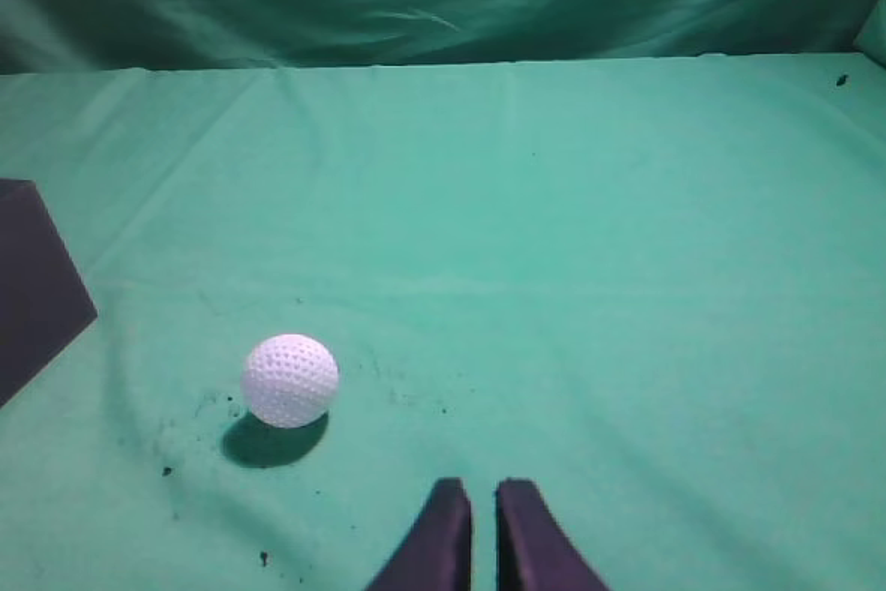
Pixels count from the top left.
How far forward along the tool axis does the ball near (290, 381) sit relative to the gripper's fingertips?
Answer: Around 16.1 cm to go.
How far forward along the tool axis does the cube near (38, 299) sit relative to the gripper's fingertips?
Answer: Around 23.2 cm to go.
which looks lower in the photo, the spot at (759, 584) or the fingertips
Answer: The spot at (759, 584) is lower in the photo.
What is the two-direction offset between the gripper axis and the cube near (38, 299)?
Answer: To line the gripper up with the cube near (38, 299) in its own frame, it should move 20.4 cm to the left and 6.5 cm down.
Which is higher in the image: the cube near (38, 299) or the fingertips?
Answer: The cube near (38, 299) is higher in the image.
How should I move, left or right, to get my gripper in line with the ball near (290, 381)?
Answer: Left.
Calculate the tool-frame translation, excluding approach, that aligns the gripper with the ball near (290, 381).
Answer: You'd move 7.2 cm to the left and 7.2 cm down.
